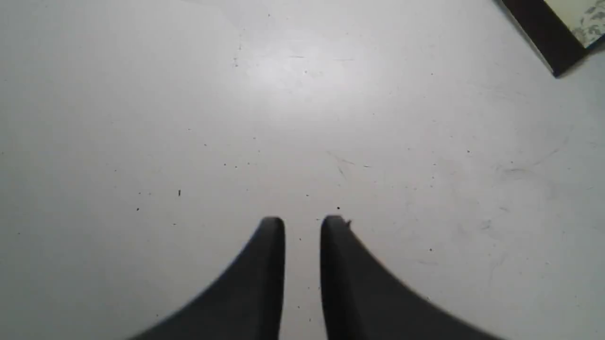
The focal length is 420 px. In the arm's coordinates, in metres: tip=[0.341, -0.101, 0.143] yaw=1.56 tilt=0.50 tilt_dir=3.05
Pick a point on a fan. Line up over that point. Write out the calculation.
Fan: pixel (551, 32)
Spot straight below the gripper: (287, 225)
Gap right in the image ≈ 0.200 m
Gap up in the image ≈ 0.142 m
Image right, in the arm's axes = (cos(yaw), sin(yaw)) = (cos(1.56), sin(1.56)) = (0.011, 1.000)
Image up, in the arm's axes = (-sin(yaw), cos(yaw)) = (-1.000, 0.011)
Move = gap right · image right + gap up · image up = 0.200 · (0.011, 1.000) + 0.142 · (-1.000, 0.011) = (-0.140, 0.202) m
Target = tip + move = (0.341, -0.101) + (-0.140, 0.202) = (0.201, 0.101) m
Distance to move = √((-0.140)² + 0.202²) = 0.246 m
Lined up before the move (within 0.02 m)? 0.246 ≥ 0.02, so no
